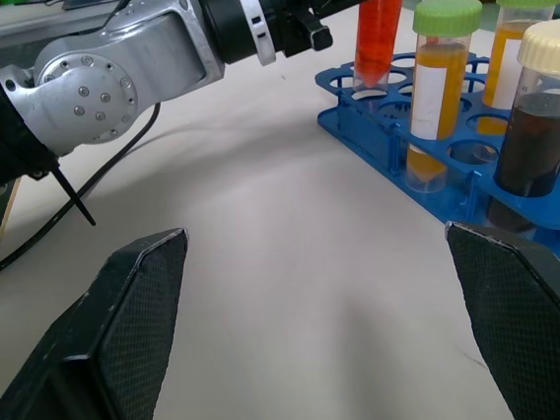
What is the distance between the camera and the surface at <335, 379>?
Roughly 16.8 centimeters from the viewpoint.
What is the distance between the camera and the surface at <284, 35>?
Roughly 24.8 centimeters from the viewpoint.
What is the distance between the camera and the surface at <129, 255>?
Roughly 7.7 centimeters from the viewpoint.
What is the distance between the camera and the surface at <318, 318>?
Roughly 19.4 centimeters from the viewpoint.
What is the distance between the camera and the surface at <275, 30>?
Roughly 24.3 centimeters from the viewpoint.
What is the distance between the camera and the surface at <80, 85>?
Roughly 21.2 centimeters from the viewpoint.
